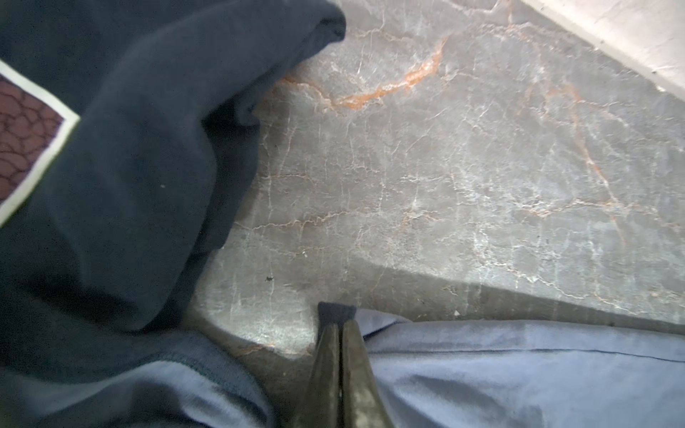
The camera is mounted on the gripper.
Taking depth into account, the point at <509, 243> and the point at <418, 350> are 0.085 m apart.
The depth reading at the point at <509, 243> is 0.145 m.
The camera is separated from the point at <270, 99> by 0.124 m.
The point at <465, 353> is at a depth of 0.117 m.
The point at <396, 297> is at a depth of 0.129 m.
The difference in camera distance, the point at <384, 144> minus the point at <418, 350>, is 0.022 m.
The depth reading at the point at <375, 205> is 0.131 m.
